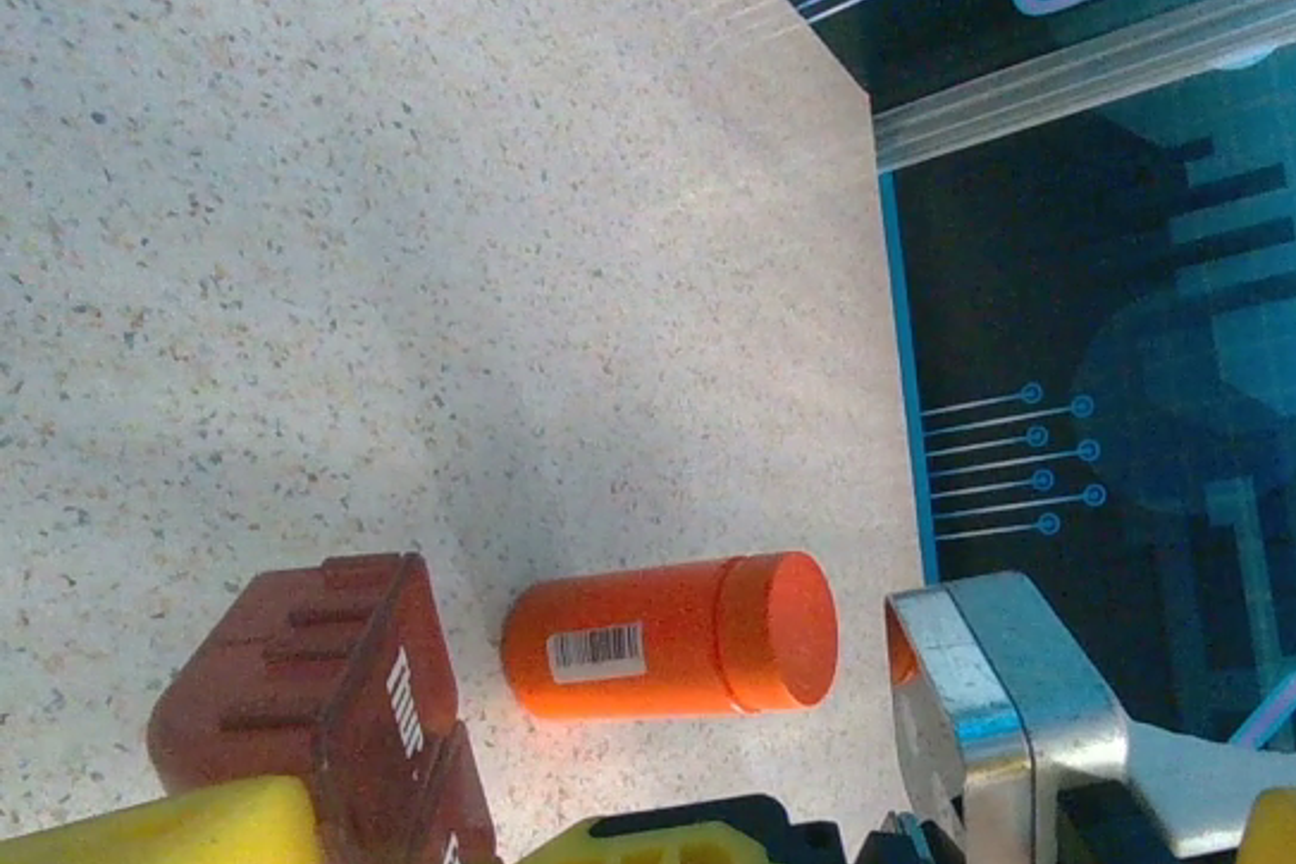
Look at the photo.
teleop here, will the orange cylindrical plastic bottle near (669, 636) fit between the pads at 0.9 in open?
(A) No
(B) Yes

(A)

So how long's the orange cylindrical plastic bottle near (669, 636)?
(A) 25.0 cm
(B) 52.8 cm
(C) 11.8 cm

(C)

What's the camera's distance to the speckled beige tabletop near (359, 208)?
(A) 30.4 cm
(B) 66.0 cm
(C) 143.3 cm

(A)

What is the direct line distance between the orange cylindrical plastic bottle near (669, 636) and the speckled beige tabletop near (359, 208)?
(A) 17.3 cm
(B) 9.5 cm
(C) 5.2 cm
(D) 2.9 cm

(A)

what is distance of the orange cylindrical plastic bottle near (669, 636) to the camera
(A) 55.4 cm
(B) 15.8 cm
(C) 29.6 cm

(C)

